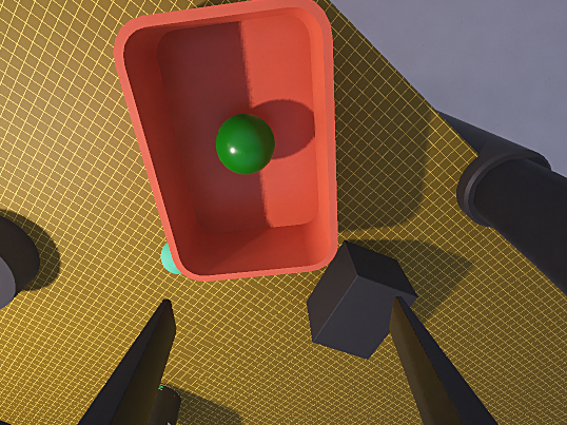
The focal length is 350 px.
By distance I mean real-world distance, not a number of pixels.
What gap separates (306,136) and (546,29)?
4.048ft

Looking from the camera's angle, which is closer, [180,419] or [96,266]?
[96,266]

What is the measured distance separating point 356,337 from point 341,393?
21.1 centimetres

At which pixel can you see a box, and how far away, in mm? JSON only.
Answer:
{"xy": [356, 300], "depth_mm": 371}

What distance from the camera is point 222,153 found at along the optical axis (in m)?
0.31

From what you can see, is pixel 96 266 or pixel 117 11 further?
pixel 96 266

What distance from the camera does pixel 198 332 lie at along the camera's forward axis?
1.572ft

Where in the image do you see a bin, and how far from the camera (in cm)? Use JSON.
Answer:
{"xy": [217, 87], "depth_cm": 33.6}

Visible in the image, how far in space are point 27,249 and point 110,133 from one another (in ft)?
0.59

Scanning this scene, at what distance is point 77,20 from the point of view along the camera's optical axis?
1.011 ft

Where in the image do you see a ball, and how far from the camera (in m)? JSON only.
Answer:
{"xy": [245, 143], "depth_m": 0.305}

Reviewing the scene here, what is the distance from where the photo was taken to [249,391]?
538 mm

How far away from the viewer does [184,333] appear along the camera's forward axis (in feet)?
1.57

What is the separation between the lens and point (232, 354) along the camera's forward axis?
0.50 metres

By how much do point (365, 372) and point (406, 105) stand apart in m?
0.39

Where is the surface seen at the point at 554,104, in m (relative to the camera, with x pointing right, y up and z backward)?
(0.937, 0.370, -1.259)

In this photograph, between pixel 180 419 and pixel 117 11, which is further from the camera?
pixel 180 419

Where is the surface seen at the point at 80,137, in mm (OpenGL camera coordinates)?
(-211, 77, -353)

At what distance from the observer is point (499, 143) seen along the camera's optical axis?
38.4 cm

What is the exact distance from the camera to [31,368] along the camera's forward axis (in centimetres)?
49.9
